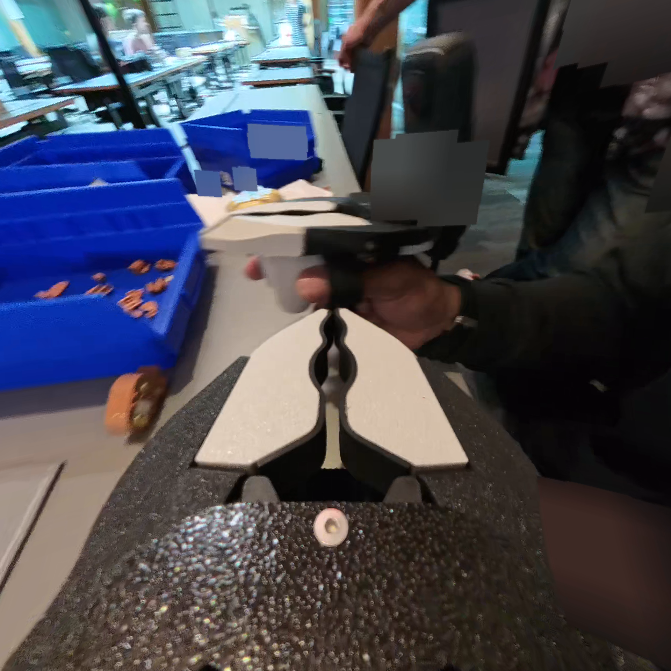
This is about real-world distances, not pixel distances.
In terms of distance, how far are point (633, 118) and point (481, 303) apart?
68.6 cm

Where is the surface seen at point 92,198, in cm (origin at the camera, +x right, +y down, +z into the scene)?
(-27.9, -15.8, 32.4)

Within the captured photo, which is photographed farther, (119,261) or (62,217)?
(119,261)

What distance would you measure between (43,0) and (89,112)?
3.039 metres

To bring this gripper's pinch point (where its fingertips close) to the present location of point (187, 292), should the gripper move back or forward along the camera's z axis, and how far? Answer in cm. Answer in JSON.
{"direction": "forward", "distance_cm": 13.9}

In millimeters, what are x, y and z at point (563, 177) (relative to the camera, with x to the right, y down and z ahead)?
(585, -406, 722)

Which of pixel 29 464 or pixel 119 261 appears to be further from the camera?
pixel 119 261

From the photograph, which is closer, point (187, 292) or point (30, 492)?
point (30, 492)

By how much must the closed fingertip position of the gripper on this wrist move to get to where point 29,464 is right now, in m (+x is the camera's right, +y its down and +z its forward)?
(-0.231, 0.109, 0.070)

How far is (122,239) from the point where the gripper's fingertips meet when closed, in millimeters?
361

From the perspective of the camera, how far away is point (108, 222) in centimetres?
34.3

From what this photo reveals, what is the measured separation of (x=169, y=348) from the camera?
0.239m

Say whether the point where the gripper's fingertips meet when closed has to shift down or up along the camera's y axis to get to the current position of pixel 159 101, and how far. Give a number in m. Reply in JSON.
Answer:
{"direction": "up", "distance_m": 3.456}

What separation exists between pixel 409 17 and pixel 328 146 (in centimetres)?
394.5

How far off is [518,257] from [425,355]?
907 millimetres

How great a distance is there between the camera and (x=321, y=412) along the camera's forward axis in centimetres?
7.5

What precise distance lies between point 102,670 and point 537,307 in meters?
0.322

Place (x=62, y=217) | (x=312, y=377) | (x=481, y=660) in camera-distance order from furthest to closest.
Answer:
(x=62, y=217) → (x=312, y=377) → (x=481, y=660)

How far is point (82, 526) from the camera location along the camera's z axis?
0.186 metres

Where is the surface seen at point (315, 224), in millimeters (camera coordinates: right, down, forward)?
(-11, -61, 154)

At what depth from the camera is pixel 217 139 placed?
0.650m

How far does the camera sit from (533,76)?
1.732ft

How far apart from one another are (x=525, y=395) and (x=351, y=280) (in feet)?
1.038

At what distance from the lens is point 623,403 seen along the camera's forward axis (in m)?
0.283

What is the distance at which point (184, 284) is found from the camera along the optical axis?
27.8cm

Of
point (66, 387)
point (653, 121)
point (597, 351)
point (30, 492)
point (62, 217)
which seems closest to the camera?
point (30, 492)

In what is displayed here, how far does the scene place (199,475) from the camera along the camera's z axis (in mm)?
60
